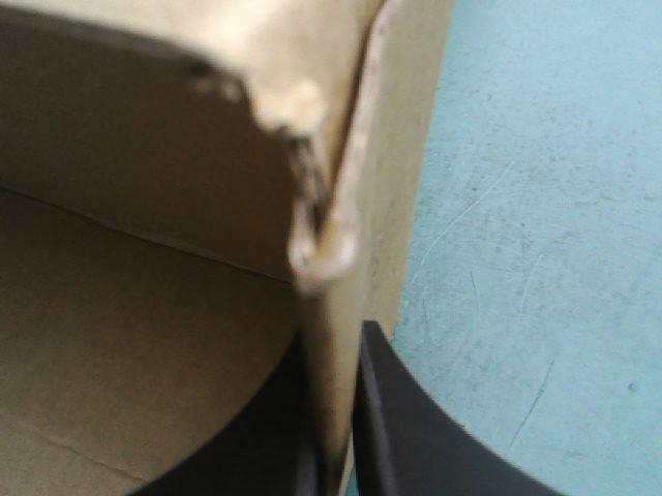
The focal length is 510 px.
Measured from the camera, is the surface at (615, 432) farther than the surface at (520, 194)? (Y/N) N
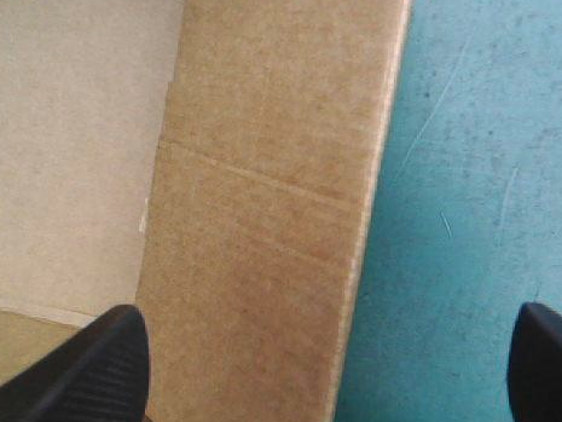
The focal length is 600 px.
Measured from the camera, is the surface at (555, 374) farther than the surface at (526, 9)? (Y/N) N
